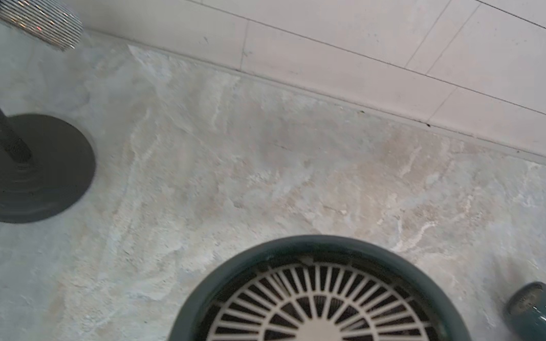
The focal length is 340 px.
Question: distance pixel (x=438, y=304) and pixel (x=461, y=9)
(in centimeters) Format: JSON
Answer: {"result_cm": 45.7}

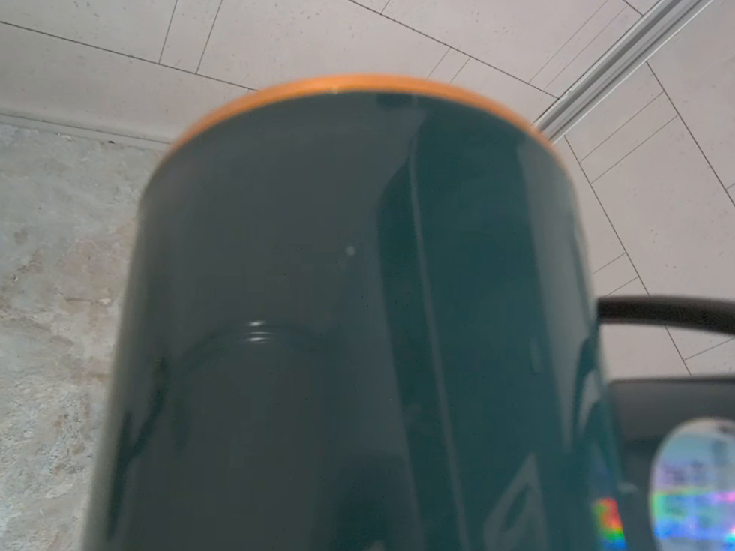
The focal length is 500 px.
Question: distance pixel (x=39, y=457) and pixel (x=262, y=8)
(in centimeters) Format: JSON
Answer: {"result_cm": 42.3}

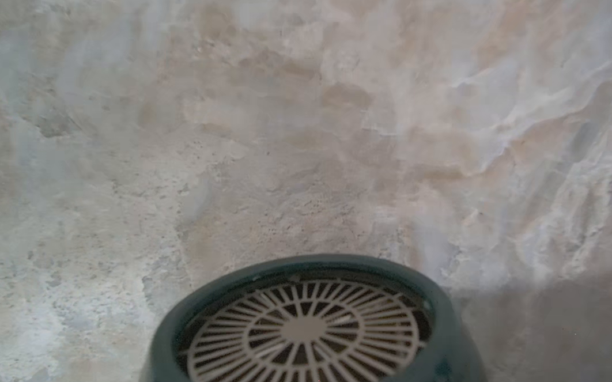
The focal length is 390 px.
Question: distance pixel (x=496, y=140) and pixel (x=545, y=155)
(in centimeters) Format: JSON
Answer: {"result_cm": 1.6}

